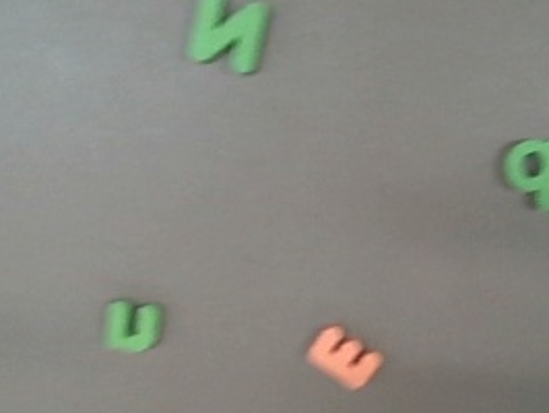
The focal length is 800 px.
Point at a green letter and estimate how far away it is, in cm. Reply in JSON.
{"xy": [217, 34], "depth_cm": 36.2}
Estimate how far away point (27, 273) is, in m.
0.397
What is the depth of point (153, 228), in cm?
39.0
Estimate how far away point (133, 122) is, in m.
0.379
